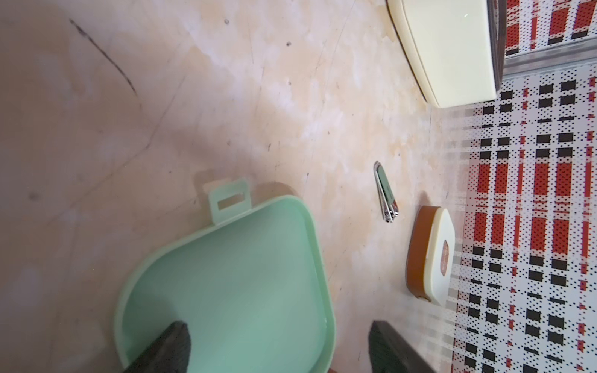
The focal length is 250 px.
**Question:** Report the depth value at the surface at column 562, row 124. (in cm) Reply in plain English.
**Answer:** Seen from the camera, the surface at column 562, row 124 lies at a depth of 61.6 cm.

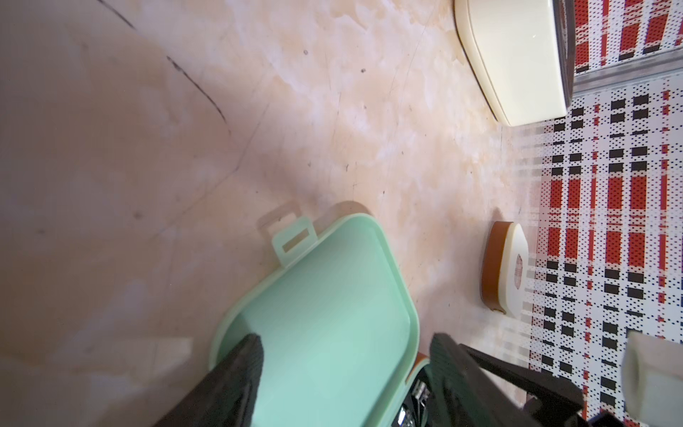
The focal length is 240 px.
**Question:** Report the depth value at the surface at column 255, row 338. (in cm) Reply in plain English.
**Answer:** Seen from the camera, the surface at column 255, row 338 lies at a depth of 9.1 cm.

